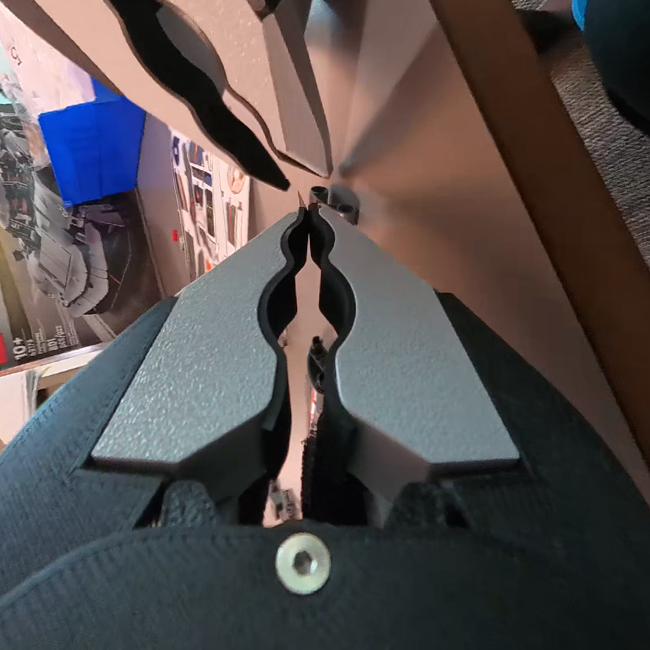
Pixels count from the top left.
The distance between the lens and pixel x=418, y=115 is 5 in.
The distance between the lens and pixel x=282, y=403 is 3 in.
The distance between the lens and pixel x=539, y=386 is 3 in.
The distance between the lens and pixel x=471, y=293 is 5 in.
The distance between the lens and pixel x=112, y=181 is 23 in.
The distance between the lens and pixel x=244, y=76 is 5 in.
